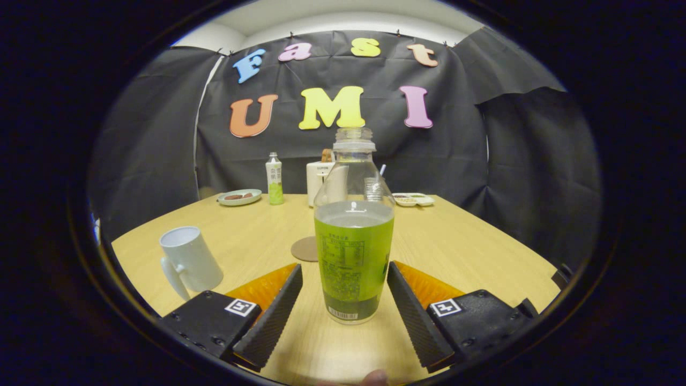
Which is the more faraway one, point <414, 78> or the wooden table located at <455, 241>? Point <414, 78>.
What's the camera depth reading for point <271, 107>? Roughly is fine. 30 inches.
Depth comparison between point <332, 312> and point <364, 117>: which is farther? Point <364, 117>.
